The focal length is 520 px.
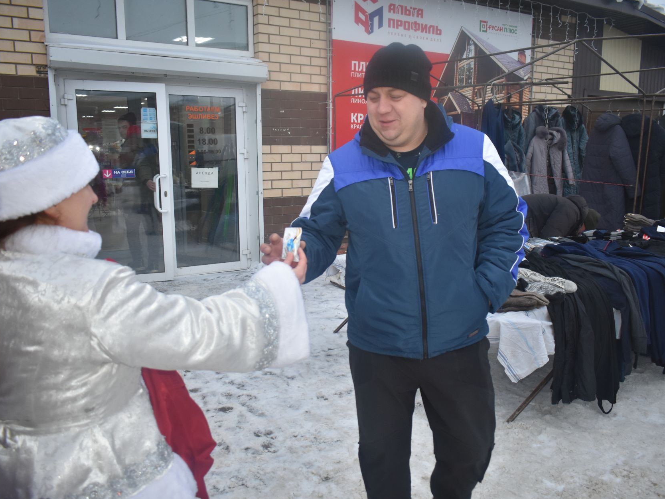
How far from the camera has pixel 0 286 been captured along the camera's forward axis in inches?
42.8

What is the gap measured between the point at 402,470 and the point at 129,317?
1427 mm

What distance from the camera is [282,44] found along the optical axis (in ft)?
21.7

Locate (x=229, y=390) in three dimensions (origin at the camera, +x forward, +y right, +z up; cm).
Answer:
(368, -72, -99)

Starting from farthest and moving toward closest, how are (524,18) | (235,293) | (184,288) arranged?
1. (524,18)
2. (184,288)
3. (235,293)

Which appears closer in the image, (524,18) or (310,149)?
(310,149)

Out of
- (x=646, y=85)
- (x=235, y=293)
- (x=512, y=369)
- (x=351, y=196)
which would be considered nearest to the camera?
(x=235, y=293)

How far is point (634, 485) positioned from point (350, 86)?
5785mm

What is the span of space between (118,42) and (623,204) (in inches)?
241

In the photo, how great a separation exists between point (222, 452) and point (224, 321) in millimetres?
2010

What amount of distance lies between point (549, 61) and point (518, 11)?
100 centimetres

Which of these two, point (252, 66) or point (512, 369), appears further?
point (252, 66)

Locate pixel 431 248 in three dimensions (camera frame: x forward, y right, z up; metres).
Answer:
(1.95, 0.37, 0.00)

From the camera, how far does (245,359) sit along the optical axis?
1.20 metres

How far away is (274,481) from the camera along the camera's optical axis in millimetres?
2648

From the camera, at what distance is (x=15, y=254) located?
1.10 m

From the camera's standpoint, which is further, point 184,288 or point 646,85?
point 646,85

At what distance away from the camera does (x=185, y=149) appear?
6.39 meters

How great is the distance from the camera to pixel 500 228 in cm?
213

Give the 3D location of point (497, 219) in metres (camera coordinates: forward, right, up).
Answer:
(2.13, 0.68, 0.12)

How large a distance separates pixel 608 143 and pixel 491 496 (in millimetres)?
5111

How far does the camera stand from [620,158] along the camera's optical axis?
20.1 feet

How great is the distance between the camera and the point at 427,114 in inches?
83.3
